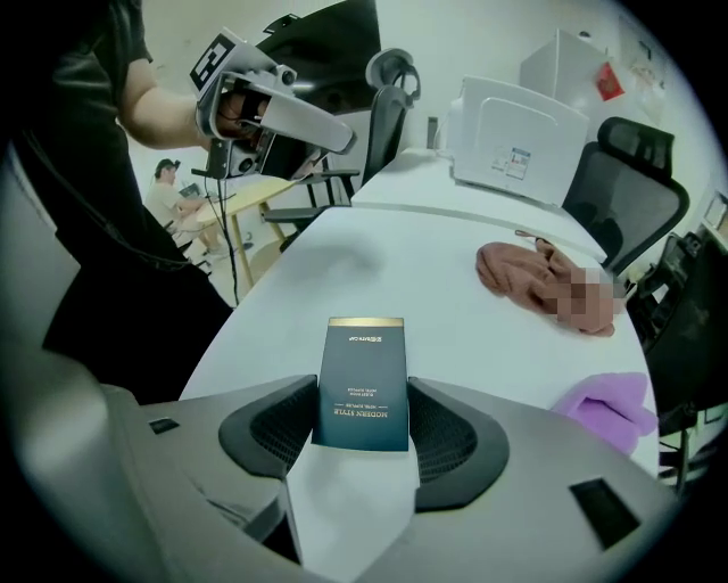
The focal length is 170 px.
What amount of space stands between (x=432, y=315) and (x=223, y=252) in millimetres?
2799

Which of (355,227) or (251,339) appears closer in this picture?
(251,339)

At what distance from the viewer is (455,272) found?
0.216 m

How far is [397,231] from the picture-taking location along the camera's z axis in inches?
11.40

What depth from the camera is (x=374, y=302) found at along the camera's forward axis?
0.204m

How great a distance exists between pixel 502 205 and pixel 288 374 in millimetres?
527

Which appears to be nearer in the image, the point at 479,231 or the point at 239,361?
the point at 239,361

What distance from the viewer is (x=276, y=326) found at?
0.197 m

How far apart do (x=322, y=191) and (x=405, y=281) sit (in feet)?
6.566

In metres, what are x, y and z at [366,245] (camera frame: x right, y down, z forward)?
(0.011, -0.083, 0.274)

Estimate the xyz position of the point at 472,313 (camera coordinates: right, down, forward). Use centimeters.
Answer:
(12.8, 2.0, 17.3)

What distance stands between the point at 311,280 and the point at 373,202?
245 mm

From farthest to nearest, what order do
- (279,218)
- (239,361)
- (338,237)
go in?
(279,218) > (338,237) > (239,361)

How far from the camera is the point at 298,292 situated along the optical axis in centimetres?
22.8

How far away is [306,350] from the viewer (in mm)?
175

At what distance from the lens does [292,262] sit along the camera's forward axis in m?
0.271

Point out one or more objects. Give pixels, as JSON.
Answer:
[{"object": "small dark blue box", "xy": [362, 383]}]

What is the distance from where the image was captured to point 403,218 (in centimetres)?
32.0
